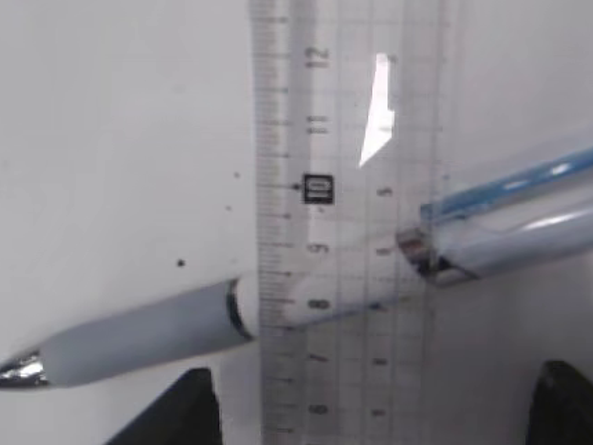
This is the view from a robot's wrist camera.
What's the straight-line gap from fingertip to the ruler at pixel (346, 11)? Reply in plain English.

The ruler at pixel (346, 11) sits 6.5 centimeters from the gripper's fingertips.

